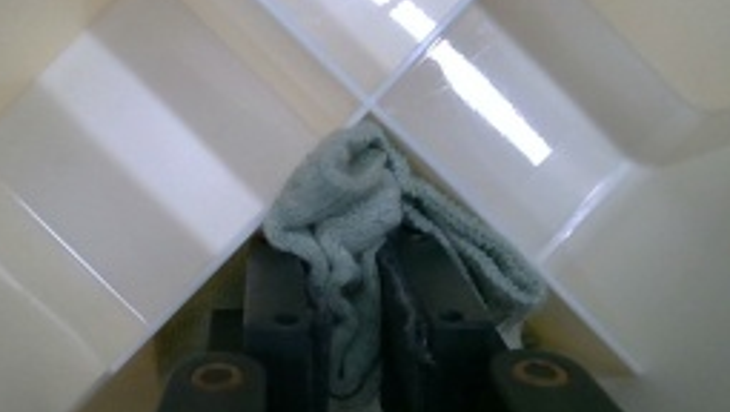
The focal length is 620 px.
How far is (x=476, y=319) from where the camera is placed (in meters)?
0.076

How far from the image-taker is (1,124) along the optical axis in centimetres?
12.7

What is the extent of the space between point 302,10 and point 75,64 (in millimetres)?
51

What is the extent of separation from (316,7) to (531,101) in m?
0.051

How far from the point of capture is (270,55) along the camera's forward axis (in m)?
0.123

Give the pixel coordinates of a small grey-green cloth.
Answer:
(353, 213)

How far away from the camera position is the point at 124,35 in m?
0.131

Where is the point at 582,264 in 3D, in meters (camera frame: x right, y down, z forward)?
(0.047, 0.013, 0.142)

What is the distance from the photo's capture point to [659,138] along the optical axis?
5.79 inches

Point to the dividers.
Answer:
[365,104]

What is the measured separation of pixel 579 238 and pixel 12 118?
127 millimetres

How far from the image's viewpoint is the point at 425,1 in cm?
14.0

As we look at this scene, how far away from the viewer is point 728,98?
13.9 centimetres

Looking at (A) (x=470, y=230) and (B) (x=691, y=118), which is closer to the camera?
(A) (x=470, y=230)

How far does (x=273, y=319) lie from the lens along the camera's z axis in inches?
2.94

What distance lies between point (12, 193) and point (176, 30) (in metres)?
0.050

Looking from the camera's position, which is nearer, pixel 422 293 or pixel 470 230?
pixel 422 293

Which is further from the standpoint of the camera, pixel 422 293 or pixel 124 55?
pixel 124 55

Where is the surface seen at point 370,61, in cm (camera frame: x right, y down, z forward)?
(0.1, -3.1, 13.8)
